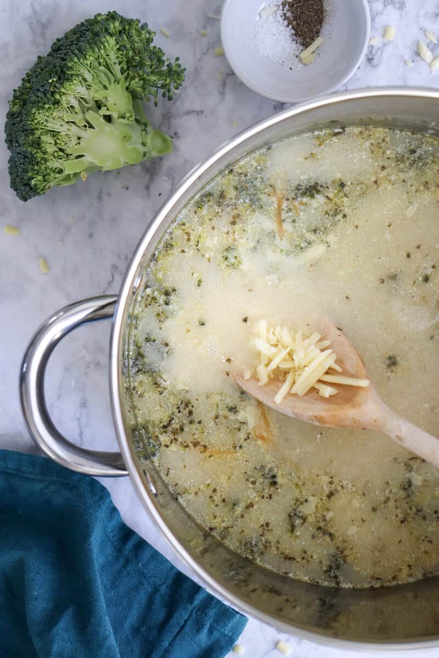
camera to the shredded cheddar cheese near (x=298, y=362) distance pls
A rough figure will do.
492 mm.
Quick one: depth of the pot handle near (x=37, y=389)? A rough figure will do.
466 mm.
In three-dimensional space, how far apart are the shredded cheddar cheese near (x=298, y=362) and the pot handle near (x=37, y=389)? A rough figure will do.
132 mm.
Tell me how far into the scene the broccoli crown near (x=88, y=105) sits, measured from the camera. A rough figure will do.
505 mm.
